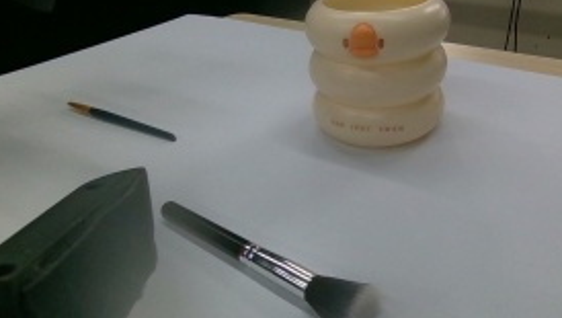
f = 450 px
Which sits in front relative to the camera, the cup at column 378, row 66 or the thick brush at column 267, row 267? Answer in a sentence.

Looking at the cup at column 378, row 66 and the thick brush at column 267, row 267, what sits nearer the lens is the thick brush.

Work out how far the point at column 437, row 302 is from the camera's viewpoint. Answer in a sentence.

From the viewpoint of this photo, the point at column 437, row 302 is 20.2 centimeters away.

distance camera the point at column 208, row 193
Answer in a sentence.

The camera sees the point at column 208, row 193 at a depth of 30.3 centimeters.

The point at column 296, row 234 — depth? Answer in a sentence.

The point at column 296, row 234 is at a depth of 25.7 centimeters.

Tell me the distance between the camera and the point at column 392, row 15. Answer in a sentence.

In this image, the depth of the point at column 392, row 15 is roughly 27.2 centimeters.

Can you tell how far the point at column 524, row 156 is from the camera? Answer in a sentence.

From where the picture was taken, the point at column 524, row 156 is about 29.0 centimeters away.

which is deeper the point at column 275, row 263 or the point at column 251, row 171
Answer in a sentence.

Given the point at column 275, row 263 and the point at column 251, row 171, the farther one from the lens is the point at column 251, row 171.

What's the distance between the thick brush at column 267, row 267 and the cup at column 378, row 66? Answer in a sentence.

As the crow flies, the thick brush at column 267, row 267 to the cup at column 378, row 66 is 14.7 centimeters.

